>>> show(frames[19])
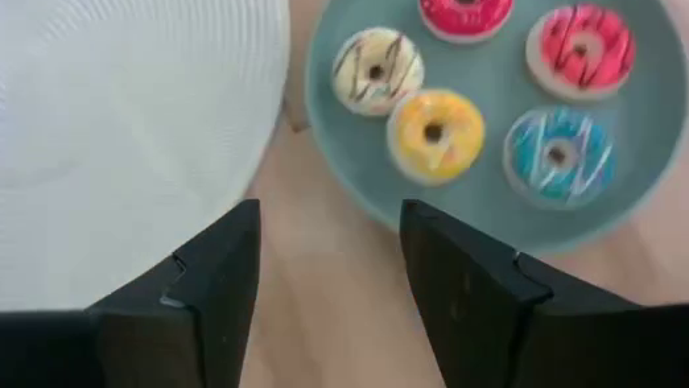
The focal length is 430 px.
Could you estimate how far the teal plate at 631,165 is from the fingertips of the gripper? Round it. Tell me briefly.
The fingertips are 18 cm from the teal plate at 631,165.
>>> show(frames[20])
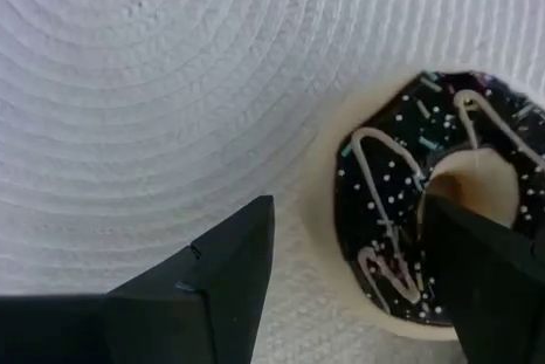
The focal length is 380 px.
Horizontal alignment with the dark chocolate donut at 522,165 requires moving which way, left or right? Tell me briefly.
Right!
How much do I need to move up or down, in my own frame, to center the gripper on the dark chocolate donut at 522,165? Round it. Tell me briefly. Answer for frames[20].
Target offset 2 cm up.
